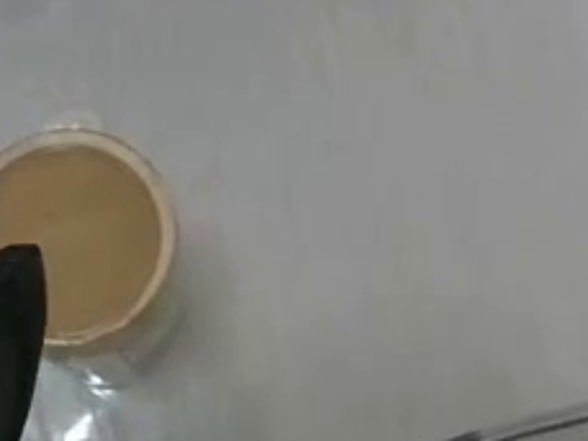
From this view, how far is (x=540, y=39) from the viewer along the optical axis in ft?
1.22

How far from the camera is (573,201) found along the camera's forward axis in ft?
1.15

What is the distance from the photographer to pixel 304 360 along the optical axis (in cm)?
32.4

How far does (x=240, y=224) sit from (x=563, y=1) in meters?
0.18

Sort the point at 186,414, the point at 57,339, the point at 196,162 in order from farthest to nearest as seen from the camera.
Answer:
the point at 196,162 → the point at 186,414 → the point at 57,339

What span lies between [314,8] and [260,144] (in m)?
0.07

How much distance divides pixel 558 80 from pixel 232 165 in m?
0.15

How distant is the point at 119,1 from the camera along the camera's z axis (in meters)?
0.36

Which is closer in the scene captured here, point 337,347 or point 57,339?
point 57,339

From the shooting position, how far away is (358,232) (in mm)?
340

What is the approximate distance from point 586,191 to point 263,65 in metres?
0.15

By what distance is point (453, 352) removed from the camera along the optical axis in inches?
12.96

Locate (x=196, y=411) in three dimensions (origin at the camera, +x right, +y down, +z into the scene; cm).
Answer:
(-3.7, 7.0, 31.5)

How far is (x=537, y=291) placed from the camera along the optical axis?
0.34 meters

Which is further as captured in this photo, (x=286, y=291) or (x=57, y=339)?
(x=286, y=291)

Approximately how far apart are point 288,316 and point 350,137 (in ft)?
0.26

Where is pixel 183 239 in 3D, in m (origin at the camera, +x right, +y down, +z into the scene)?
(-0.044, 0.007, 0.332)

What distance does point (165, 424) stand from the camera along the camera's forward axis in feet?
1.03

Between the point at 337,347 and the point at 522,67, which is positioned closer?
the point at 337,347

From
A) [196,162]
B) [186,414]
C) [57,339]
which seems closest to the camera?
[57,339]

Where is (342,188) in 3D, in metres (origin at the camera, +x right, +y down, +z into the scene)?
(0.020, -0.014, 0.344)

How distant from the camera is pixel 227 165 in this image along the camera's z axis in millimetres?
343
